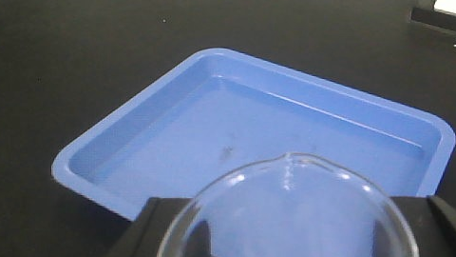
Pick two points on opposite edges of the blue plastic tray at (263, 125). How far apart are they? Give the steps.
True span ≈ 35.8 cm
Opposite edges: (73, 141), (427, 113)
Span in the image = √((427 − 73)² + (141 − 113)²) = 355 px
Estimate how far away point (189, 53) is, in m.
0.643
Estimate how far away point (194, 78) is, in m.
0.574
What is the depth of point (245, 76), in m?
0.577
